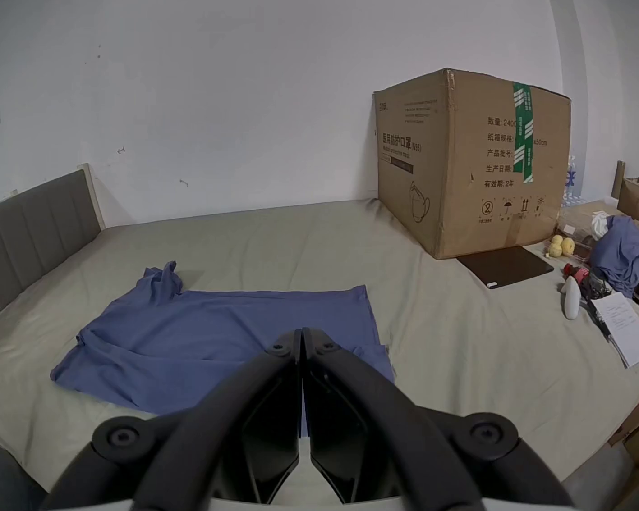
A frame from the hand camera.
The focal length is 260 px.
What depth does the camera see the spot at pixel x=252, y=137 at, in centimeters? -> 101.7 centimeters.
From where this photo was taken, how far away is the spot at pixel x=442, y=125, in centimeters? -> 52.8 centimeters.
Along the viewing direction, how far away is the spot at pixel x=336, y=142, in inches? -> 42.0 inches.
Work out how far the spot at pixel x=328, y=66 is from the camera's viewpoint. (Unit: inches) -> 35.2 inches.
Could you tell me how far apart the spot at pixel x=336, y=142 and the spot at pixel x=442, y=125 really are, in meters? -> 0.618 meters.
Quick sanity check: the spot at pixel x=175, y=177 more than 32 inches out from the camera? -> Yes.
